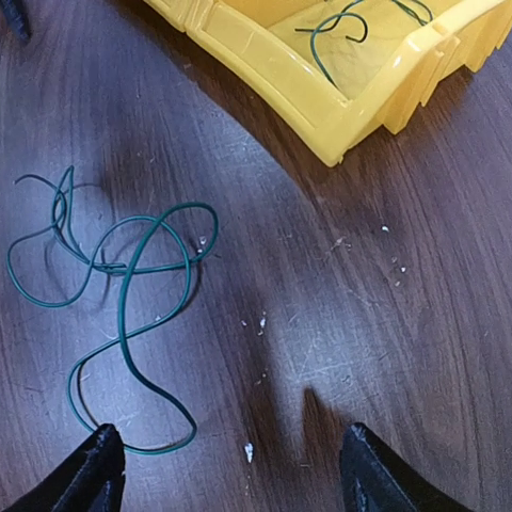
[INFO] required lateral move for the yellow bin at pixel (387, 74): right
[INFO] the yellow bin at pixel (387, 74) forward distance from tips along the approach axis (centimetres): 7.1
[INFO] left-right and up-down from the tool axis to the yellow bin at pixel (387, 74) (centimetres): right by 5.9, up by 10.3
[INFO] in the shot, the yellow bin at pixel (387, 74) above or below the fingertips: above
